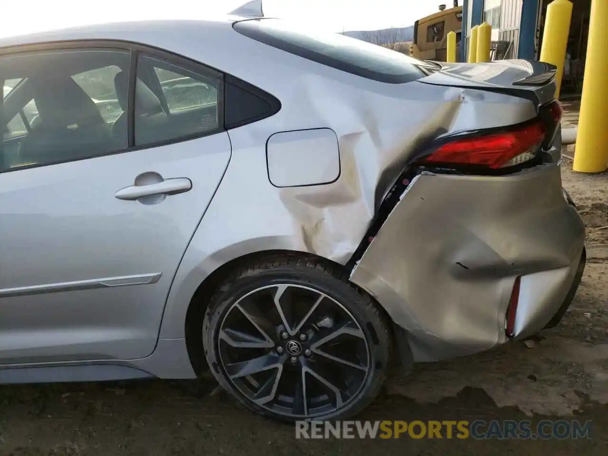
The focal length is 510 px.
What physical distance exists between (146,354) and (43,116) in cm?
104

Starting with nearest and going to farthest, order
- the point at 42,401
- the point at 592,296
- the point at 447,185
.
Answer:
the point at 447,185 < the point at 42,401 < the point at 592,296

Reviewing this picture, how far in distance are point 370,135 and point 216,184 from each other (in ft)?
1.84

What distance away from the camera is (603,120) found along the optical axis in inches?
193

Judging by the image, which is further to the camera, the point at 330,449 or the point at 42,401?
the point at 42,401

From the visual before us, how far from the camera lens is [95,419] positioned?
2.26m

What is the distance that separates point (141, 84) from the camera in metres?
1.91

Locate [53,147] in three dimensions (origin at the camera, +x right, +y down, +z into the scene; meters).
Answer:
(-0.98, -0.32, 1.98)

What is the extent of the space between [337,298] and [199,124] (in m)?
0.81

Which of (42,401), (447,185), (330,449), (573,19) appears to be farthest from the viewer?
(573,19)

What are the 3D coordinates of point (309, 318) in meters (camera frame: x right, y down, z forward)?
(0.02, 0.34, 1.93)

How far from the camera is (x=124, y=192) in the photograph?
1.83 metres

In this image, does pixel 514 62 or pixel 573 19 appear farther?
pixel 573 19

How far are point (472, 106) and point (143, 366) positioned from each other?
5.25 feet

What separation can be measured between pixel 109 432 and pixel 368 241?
56.1 inches

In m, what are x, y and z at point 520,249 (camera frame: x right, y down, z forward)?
(0.75, 0.07, 1.75)

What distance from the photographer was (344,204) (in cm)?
173

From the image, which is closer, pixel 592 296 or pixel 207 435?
pixel 207 435

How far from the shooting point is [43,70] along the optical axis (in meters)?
2.02

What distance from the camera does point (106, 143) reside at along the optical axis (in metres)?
1.93

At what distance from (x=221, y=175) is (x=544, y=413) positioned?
63.9 inches

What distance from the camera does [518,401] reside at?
85.2 inches

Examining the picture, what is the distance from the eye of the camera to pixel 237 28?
6.41ft
